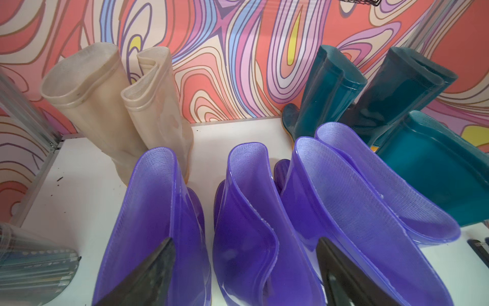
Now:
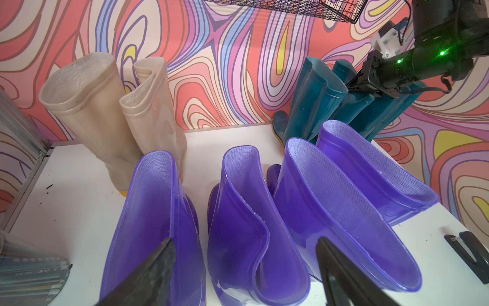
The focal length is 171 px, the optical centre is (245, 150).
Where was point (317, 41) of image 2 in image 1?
[333, 27]
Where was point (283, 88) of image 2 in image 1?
[294, 80]
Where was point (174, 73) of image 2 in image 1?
[180, 64]
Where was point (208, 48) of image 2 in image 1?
[216, 37]
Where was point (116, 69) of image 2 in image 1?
[119, 60]
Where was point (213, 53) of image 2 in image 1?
[220, 42]
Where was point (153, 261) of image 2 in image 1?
on the gripper
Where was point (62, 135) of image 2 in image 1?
[71, 127]
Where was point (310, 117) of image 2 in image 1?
[323, 110]
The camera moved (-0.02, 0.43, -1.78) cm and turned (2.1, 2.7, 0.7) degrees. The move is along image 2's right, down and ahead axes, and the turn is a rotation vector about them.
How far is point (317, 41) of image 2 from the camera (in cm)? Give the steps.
In image 1: (333, 27)
Lens distortion: small, but non-square pixels can throw off triangulation
Depth by eye ≈ 57.0 cm
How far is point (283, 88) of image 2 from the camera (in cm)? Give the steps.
In image 1: (294, 80)
Lens distortion: small
With the camera's turn undone = (294, 80) rotated by (-2.1, -2.7, -0.7) degrees = (284, 87)
Shift in x = 284 − 283 = 1 px, too small to triangulate
Depth by eye ≈ 65.4 cm
